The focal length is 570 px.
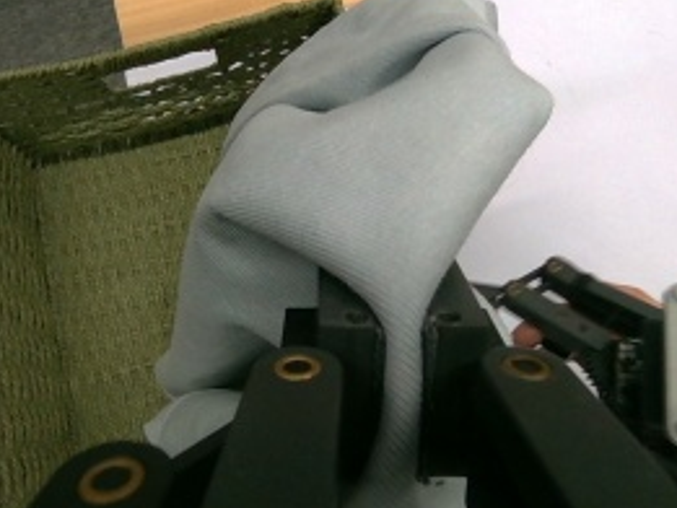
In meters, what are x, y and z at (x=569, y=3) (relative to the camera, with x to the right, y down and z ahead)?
(0.203, -0.221, 0.497)

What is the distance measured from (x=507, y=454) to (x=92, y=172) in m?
0.447

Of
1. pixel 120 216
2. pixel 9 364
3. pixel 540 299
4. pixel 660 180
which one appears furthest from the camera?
pixel 660 180

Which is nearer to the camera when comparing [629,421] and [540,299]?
[629,421]

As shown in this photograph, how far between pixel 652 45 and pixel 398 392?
52.5 cm

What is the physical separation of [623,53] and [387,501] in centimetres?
51.3

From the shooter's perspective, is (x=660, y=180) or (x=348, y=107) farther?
(x=660, y=180)

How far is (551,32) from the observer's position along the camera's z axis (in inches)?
19.35

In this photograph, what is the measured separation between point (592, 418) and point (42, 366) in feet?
1.301

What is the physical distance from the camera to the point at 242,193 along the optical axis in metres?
0.100

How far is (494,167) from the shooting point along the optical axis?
9.7 centimetres

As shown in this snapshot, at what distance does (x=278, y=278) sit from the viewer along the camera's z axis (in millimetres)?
117

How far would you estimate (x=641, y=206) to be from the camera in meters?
0.464

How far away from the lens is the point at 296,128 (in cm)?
10.4

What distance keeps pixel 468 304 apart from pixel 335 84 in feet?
0.199

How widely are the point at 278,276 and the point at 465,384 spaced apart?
1.84 inches

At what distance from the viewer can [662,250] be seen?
458mm

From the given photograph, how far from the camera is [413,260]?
9.0cm

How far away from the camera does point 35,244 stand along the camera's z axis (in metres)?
0.414

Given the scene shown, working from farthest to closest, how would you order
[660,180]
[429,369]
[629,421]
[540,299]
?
[660,180], [540,299], [629,421], [429,369]

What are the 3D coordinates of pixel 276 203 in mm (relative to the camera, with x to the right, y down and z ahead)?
(-11, -9, 96)

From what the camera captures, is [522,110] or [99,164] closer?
[522,110]

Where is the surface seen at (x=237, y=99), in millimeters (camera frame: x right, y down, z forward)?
(-79, -121, 436)
